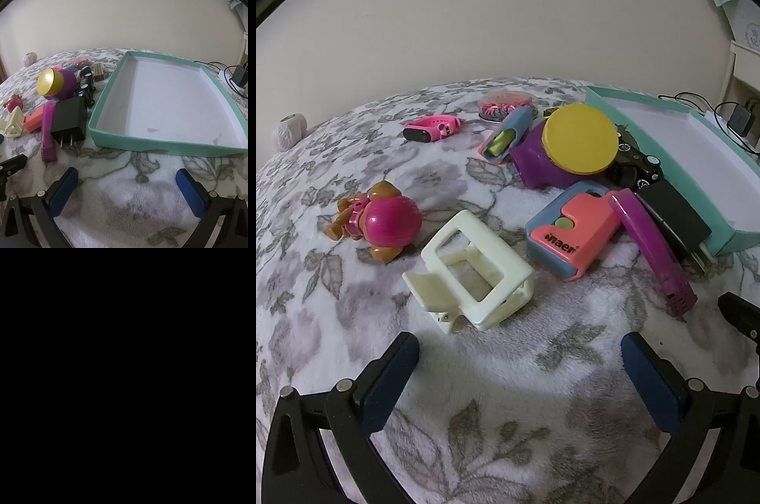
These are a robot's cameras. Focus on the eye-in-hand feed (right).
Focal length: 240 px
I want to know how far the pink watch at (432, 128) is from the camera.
223 millimetres
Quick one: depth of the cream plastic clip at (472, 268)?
133 millimetres
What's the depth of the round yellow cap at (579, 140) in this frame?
120 millimetres
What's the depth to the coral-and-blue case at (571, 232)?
119 millimetres
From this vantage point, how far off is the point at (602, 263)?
131 millimetres
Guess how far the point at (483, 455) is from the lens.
74 millimetres
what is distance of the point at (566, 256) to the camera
110 millimetres
